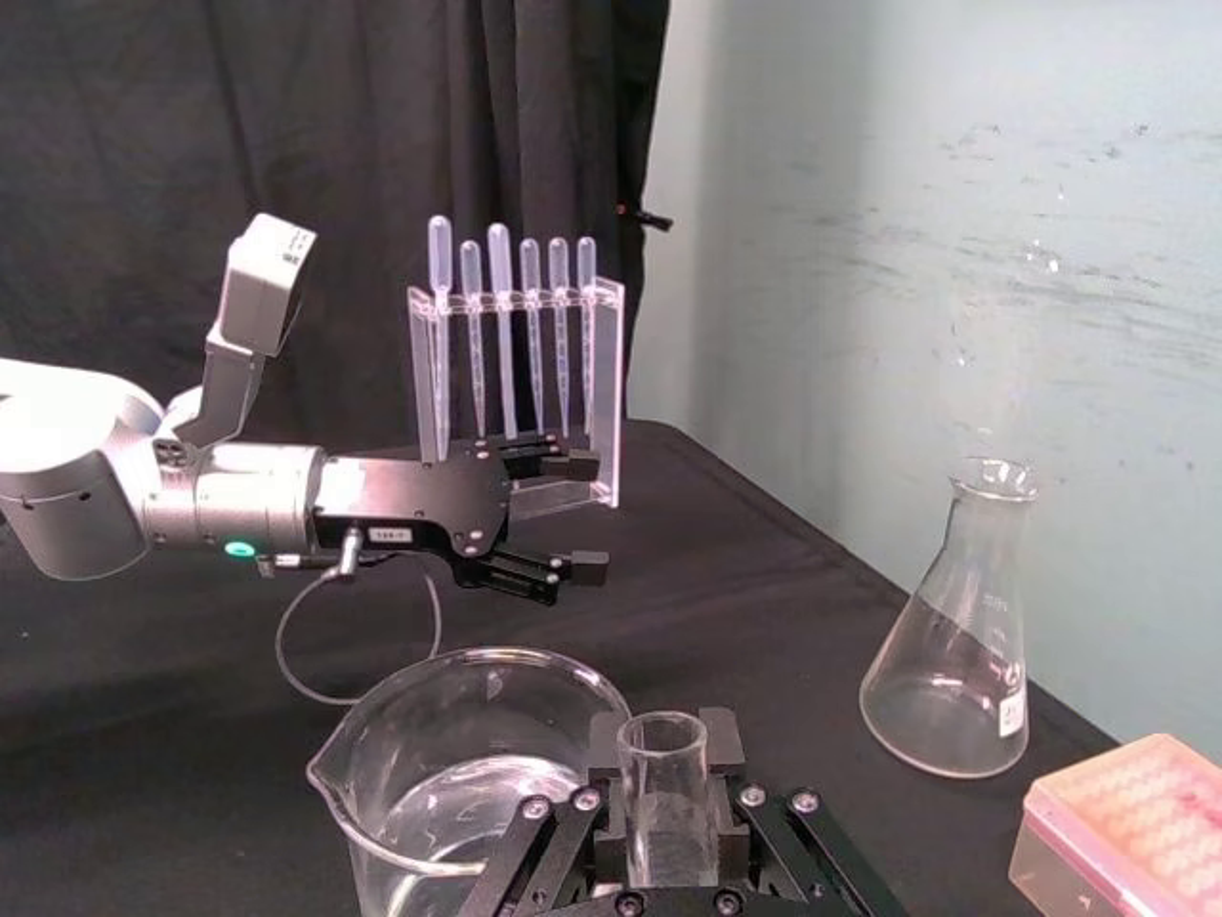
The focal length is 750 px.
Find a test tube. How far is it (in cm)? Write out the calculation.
Location: (663, 795)
Opposite edges: (623, 802), (711, 796)
Apparent size = √((711 − 623)² + (802 − 796)²) = 88 px
Actual size ≈ 1.7 cm
Distance from the camera = focal length × actual size ÷ apparent size = 750 × 1.7 ÷ 88 = 14.5 cm
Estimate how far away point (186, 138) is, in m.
1.01
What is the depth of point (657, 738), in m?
0.16
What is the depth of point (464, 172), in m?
0.97
